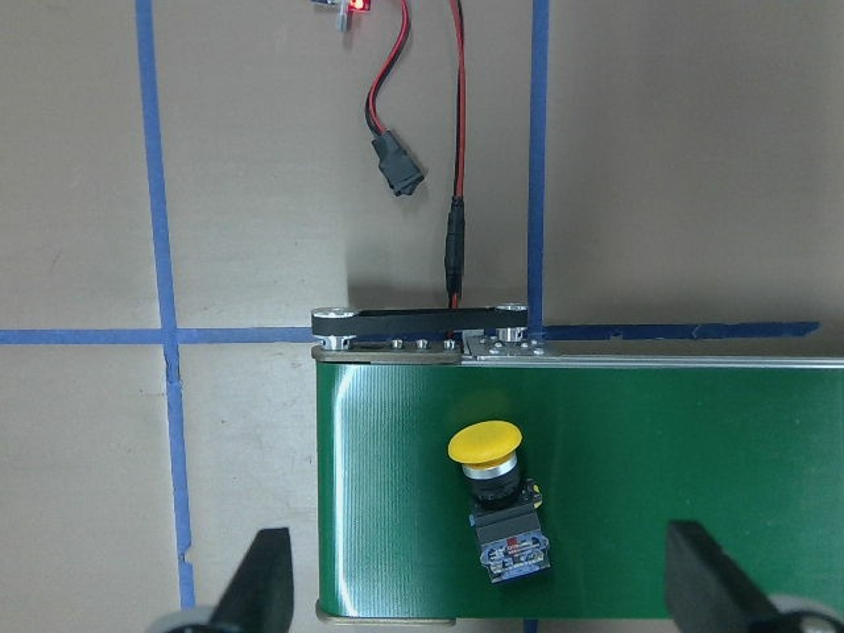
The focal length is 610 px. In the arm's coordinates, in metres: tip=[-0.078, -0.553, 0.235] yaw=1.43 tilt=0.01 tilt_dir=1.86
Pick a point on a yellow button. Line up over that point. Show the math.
Yellow button: at (484, 445)
Going straight down, the gripper lands at: (448, 391)
Gap right in the picture ≈ 0.018 m
Gap up in the picture ≈ -0.028 m
Picture right, in the arm's axes = (cos(yaw), sin(yaw)) = (cos(1.43), sin(1.43)) = (0.140, 0.990)
Picture up, in the arm's axes = (-sin(yaw), cos(yaw)) = (-0.990, 0.140)
Move = gap right × picture right + gap up × picture up = 0.018 × (0.140, 0.990) + (-0.028) × (-0.990, 0.140) = (0.030, 0.014) m
Target = tip + move = (-0.078, -0.553) + (0.030, 0.014) = (-0.048, -0.539) m
Length of the move = √(0.030² + 0.014²) = 0.033 m
Lined up to begin with (within 0.02 m)? 0.033 ≥ 0.02, so no
